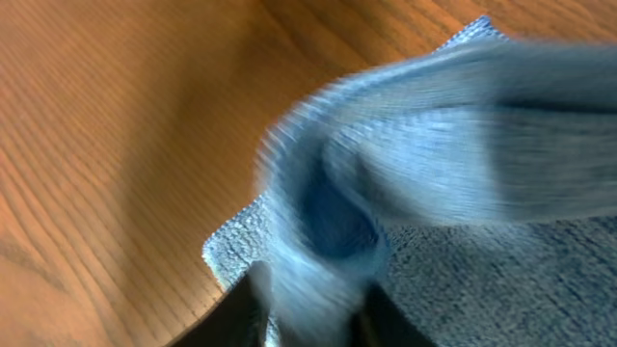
Could you figure out which of the point at (28, 291) and the point at (496, 131) is farther away? -> That's the point at (28, 291).
Could you figure out which of the point at (479, 67) and the point at (33, 265) is farther away? -> That's the point at (33, 265).
Could you figure out which of the point at (335, 195) and the point at (133, 141) is farther away? -> That's the point at (133, 141).
I want to know how far the point at (460, 116) is from the camera. (in inches) -> The depth is 5.1 inches.
